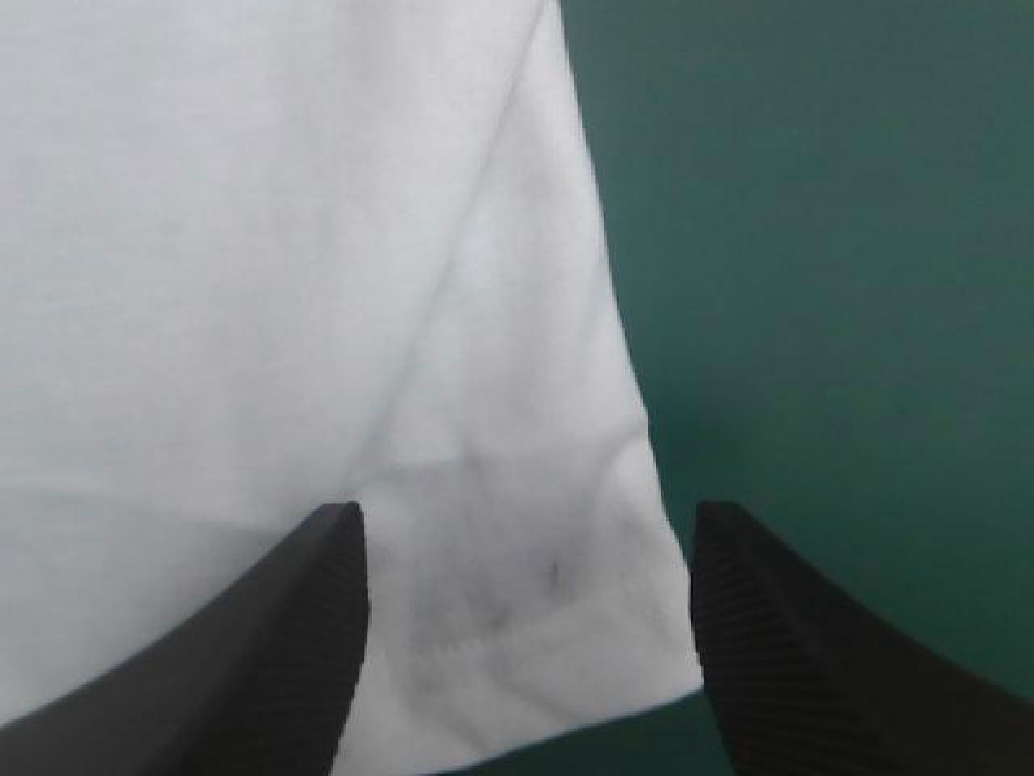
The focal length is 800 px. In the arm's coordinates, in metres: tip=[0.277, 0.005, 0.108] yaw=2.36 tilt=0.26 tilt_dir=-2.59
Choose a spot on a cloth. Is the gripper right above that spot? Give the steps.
Cloth: at (307, 274)
Going straight down, the gripper lands at: (511, 500)
Gap right in the image: about -0.038 m
Gap up in the image: about 0.043 m
Image right, in the arm's axes = (cos(yaw), sin(yaw)) = (cos(2.36), sin(2.36)) = (-0.710, 0.704)
Image up, in the arm's axes = (-sin(yaw), cos(yaw)) = (-0.704, -0.710)
Move = gap right * image right + gap up * image up = -0.038 * (-0.710, 0.704) + 0.043 * (-0.704, -0.710) = (-0.003, -0.057) m
Target = tip + move = (0.277, 0.005) + (-0.003, -0.057) = (0.274, -0.052) m
Distance to move = sqrt((-0.003)^2 + (-0.057)^2) = 0.057 m
Lined up (within 0.02 m)? 0.057 >= 0.02, so no
